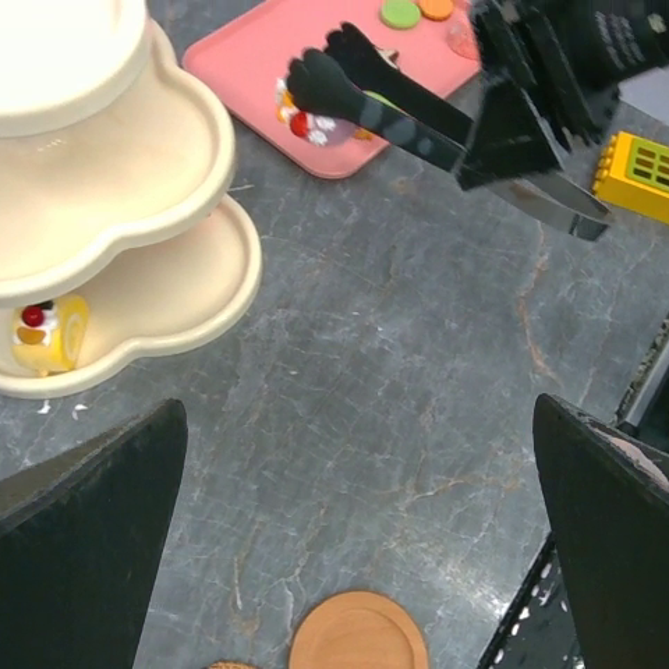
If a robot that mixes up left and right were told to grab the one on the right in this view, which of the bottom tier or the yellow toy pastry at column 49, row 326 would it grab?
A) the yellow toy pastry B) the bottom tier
A)
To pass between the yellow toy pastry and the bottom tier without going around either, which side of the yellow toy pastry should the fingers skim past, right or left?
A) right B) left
A)
